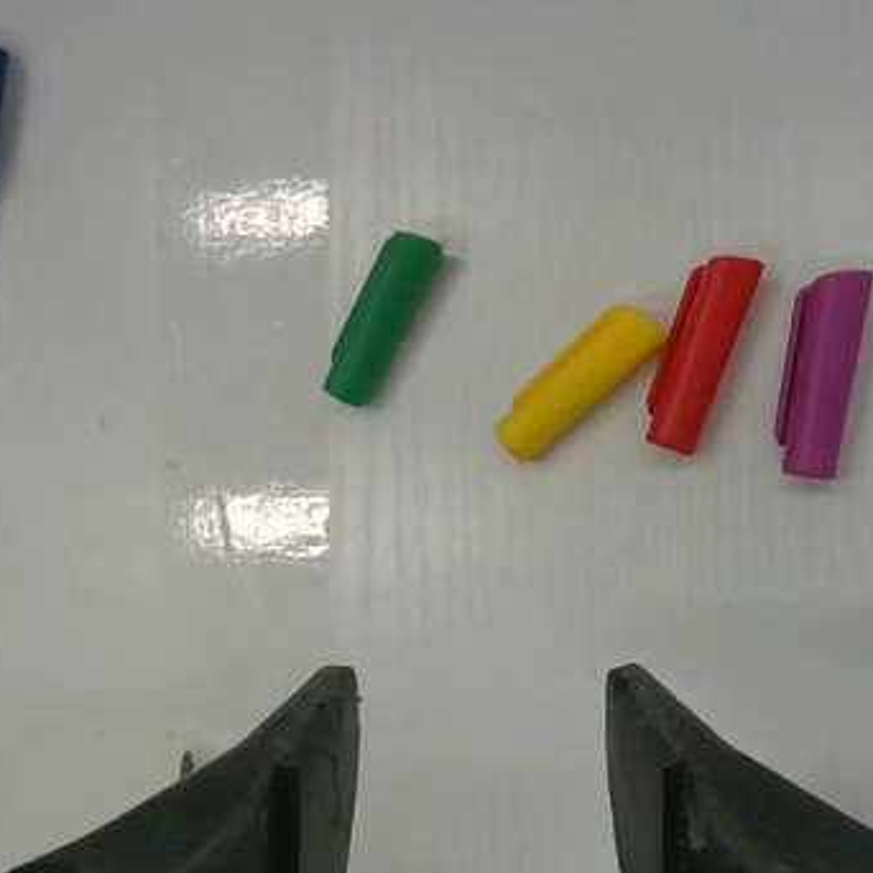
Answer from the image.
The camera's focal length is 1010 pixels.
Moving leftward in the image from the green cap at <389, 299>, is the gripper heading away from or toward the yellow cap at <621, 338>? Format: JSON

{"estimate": "away from"}

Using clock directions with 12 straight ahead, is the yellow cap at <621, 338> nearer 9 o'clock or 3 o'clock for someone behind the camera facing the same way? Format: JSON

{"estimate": "3 o'clock"}

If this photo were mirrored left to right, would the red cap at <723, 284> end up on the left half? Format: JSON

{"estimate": "yes"}

